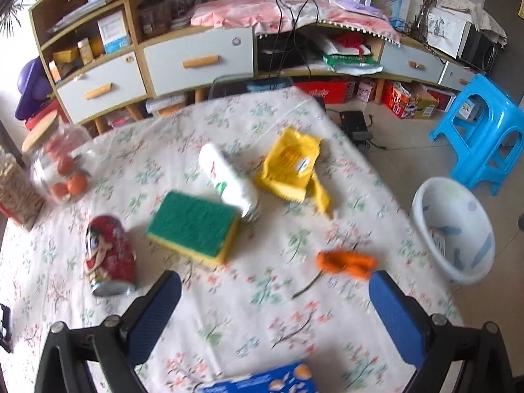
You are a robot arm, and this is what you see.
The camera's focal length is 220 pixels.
Input: At what distance from the camera does the red can appear? Tell me briefly.
Output: Its depth is about 6.8 inches.
Input: 0.67 inches: is the white squeeze bottle wider than that? Reply YES or NO.
Output: YES
Input: Guess how far the white squeeze bottle is from the lens. Tell me briefly.
Output: 9.2 inches.
